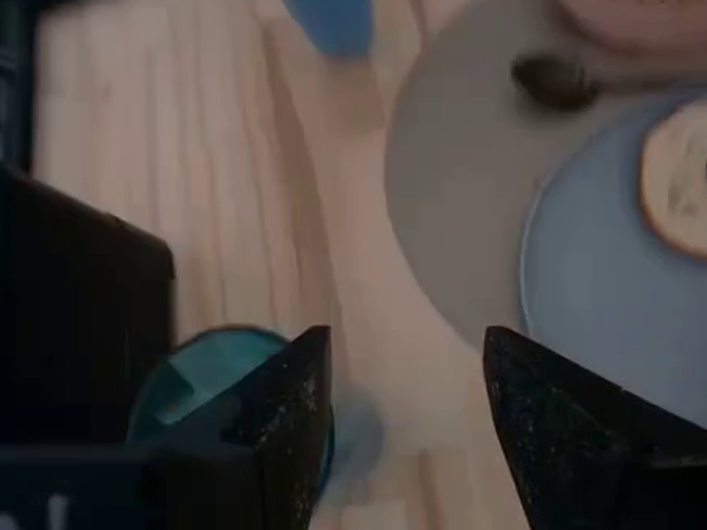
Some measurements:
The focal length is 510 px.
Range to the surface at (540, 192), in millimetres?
336 millimetres
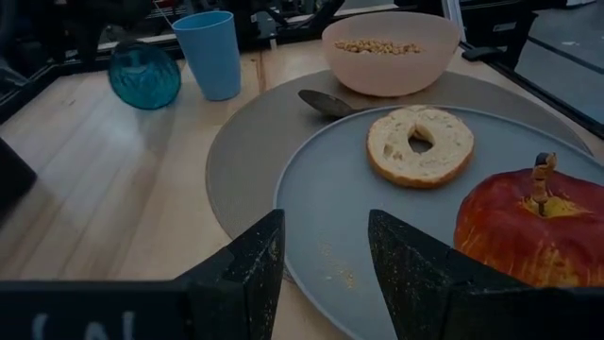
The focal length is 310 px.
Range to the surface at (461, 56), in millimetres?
478 millimetres
